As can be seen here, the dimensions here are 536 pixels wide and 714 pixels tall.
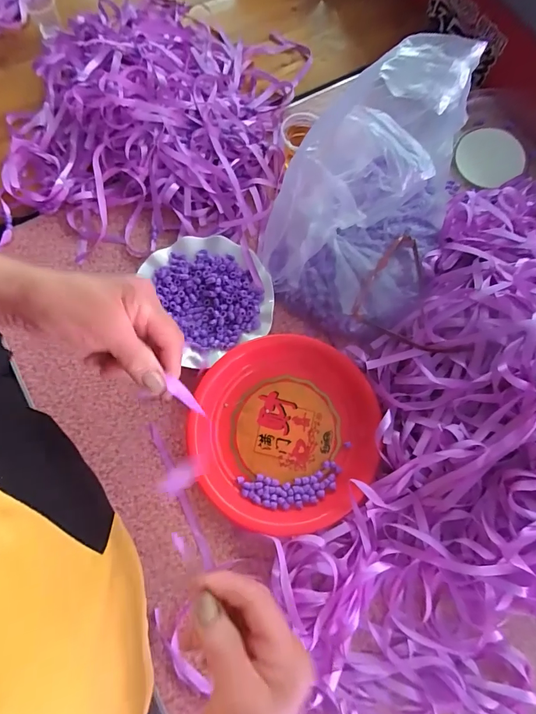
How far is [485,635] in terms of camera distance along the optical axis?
0.401m

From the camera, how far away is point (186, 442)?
47.2cm

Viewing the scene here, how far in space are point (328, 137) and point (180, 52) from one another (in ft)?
1.108

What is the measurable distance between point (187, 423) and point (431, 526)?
30.7 centimetres

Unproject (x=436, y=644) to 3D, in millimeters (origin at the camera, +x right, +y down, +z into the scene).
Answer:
(181, 309, 405)

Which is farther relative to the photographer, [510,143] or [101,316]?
[510,143]

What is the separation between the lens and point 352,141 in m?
0.447

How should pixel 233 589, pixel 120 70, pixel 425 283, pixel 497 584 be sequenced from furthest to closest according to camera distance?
pixel 120 70, pixel 425 283, pixel 497 584, pixel 233 589

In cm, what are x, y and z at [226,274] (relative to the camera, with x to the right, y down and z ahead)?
(-5.7, -11.2, 50.8)

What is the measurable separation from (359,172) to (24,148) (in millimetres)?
491

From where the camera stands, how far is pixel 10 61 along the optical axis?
63.5 cm

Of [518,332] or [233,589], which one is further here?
[518,332]

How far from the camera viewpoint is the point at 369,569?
1.330 feet

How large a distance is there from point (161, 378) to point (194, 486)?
0.759 ft

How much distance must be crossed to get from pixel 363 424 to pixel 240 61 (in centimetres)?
63.8

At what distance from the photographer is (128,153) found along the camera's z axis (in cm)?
53.8

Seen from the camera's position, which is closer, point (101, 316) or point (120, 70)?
point (101, 316)

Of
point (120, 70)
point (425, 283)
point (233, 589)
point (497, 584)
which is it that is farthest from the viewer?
point (120, 70)

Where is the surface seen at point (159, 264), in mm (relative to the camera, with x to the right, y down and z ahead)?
(-147, -126, 511)

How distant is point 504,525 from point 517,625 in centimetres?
13.5

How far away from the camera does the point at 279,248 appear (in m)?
0.506

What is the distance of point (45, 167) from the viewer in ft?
1.837

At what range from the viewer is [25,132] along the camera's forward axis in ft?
1.886
